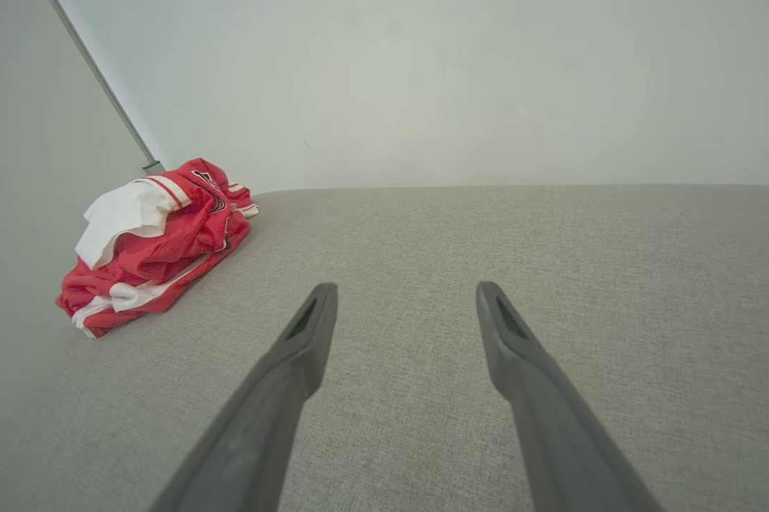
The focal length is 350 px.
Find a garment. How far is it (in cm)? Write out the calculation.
Position in the image: (155, 241)
Edges: (66, 312), (223, 173)
Size in the image = √((223 − 66)² + (312 − 173)²) = 210 px
True size ≈ 21.5 cm
Depth = focal length × true size / size in the image = 350 × 21.5 / 210 = 35.8 cm
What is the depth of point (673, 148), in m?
0.45
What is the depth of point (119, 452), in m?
0.23
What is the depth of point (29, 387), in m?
0.31
